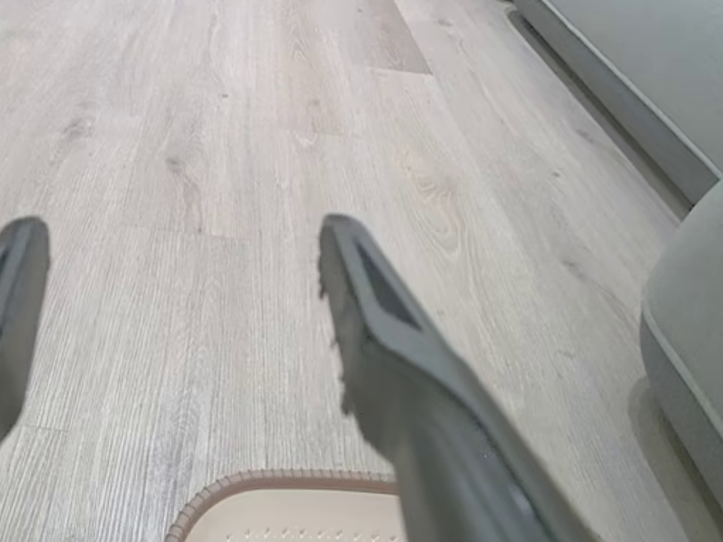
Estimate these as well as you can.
In terms of depth, which comes first from the camera: point (181, 389) or point (302, 139)?
Options: point (181, 389) | point (302, 139)
=> point (181, 389)
In terms of depth, which comes first from the camera: point (129, 409) or point (631, 184)?
Options: point (129, 409) | point (631, 184)
=> point (129, 409)
In terms of depth, which comes first from the camera: point (466, 64) or point (679, 102)?
Options: point (466, 64) | point (679, 102)
=> point (679, 102)
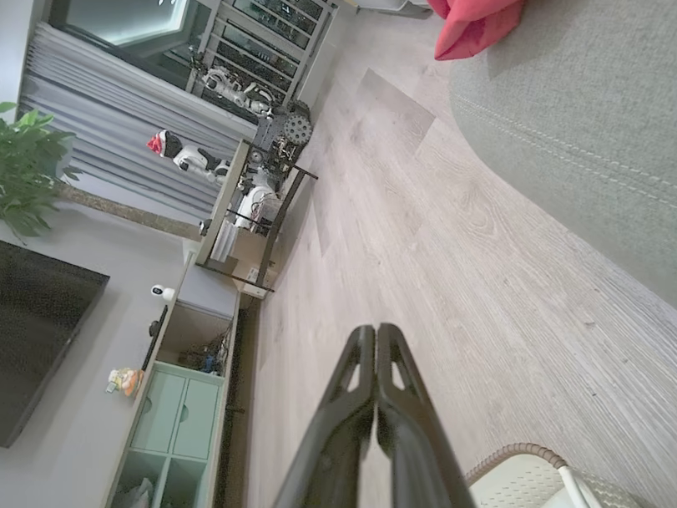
In terms of depth, which comes first from the camera: point (235, 488) or point (108, 180)?
Options: point (235, 488) | point (108, 180)
=> point (235, 488)
In terms of depth, which comes first from the camera: point (142, 264) or point (147, 128)?
Options: point (142, 264) | point (147, 128)
=> point (142, 264)
In terms of depth, which comes first from the camera: point (73, 245) or point (251, 187)?
Options: point (251, 187) | point (73, 245)
=> point (73, 245)
